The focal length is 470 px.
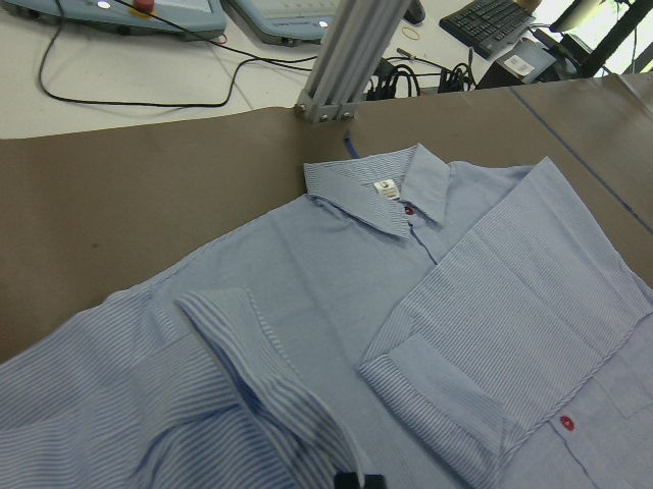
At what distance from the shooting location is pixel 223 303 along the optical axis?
0.752 ft

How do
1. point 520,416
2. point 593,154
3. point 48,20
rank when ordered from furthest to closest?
point 593,154, point 48,20, point 520,416

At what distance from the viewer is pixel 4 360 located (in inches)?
10.89

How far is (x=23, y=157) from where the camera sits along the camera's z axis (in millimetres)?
363

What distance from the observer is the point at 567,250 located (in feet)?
1.814

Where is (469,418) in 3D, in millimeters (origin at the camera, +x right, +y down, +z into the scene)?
(110, 132, 364)

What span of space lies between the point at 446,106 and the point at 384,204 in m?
0.262

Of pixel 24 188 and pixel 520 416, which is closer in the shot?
pixel 24 188

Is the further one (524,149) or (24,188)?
(524,149)

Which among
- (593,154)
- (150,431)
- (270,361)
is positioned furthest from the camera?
(593,154)

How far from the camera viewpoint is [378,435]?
33.1 cm

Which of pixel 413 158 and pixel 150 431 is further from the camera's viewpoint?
pixel 413 158

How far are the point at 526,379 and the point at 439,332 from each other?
0.284ft

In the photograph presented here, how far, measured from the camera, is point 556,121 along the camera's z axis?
0.769 m

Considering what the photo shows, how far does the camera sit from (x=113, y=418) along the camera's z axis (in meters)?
0.278

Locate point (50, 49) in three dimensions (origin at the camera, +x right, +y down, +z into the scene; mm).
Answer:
(-350, -251, 598)

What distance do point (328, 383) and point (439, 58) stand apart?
0.854 meters

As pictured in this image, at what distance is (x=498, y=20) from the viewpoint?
1221 millimetres

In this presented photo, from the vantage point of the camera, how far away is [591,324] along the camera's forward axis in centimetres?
48.6

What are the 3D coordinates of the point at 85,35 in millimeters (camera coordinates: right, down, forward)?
(-326, -287, 638)

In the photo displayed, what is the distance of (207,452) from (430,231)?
0.306 m

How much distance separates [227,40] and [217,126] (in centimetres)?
35.8

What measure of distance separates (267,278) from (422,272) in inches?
6.01
